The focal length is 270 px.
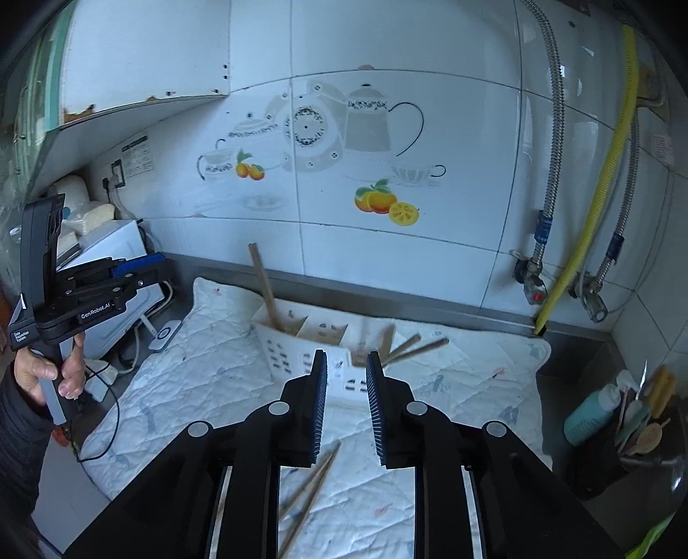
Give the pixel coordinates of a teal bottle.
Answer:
[589, 415]

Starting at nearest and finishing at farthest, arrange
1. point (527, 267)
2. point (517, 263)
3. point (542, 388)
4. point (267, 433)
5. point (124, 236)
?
point (267, 433) → point (527, 267) → point (517, 263) → point (542, 388) → point (124, 236)

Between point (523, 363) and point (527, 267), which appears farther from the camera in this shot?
point (523, 363)

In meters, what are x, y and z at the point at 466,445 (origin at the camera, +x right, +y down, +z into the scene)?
(0.038, 0.046, 0.064)

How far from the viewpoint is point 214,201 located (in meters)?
0.477

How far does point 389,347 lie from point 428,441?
0.923 feet

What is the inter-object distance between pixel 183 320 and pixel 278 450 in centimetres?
62.0

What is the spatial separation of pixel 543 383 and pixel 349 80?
0.628 meters

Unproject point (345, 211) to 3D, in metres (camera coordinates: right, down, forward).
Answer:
(0.004, -0.128, 0.408)

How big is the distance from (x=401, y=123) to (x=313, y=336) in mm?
337

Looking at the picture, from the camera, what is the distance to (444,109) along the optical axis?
0.269m

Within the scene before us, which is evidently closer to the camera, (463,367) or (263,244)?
(463,367)

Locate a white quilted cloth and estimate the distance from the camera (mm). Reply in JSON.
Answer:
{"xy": [207, 379], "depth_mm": 432}

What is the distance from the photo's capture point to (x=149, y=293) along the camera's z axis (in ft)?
1.867

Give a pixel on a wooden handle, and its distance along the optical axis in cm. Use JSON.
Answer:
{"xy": [265, 286], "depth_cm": 38.5}

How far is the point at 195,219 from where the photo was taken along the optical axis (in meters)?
0.524

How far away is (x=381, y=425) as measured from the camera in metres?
0.077

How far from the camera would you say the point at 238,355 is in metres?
0.482

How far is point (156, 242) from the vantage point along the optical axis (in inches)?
24.63

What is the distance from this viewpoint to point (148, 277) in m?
0.188

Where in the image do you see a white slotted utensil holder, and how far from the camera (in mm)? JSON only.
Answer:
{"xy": [301, 340], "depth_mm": 332}

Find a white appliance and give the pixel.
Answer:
(107,242)
